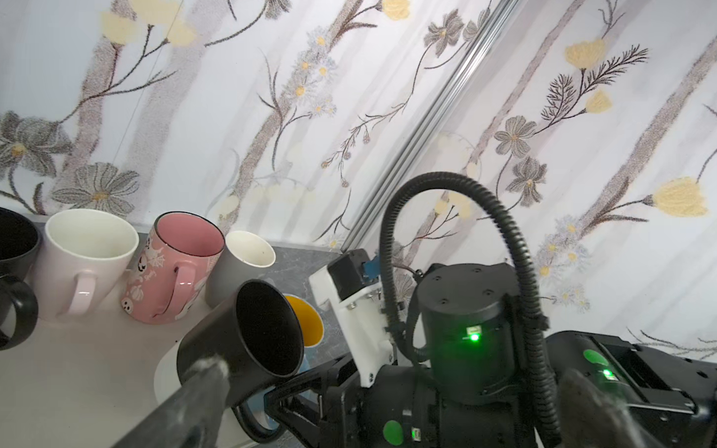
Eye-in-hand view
Which object, the surface at (123, 415) or the surface at (224, 10), has more distance to the camera? Use a full sentence.
Of the surface at (123, 415) and the surface at (224, 10), the more distant from the viewpoint is the surface at (224, 10).

Does the surface at (631, 356) or the surface at (190, 206) sit farther from the camera? Use a full sentence.
Of the surface at (631, 356) and the surface at (190, 206), the more remote from the camera is the surface at (190, 206).

is the surface at (458, 31) nearer to camera compared to the surface at (448, 403)
(Y/N)
N

